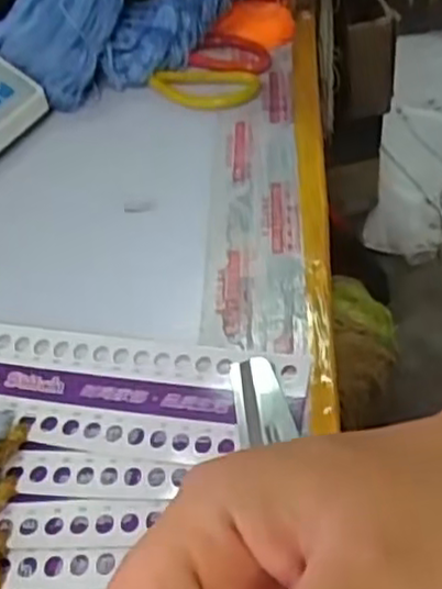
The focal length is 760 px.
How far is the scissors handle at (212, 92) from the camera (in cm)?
67.1
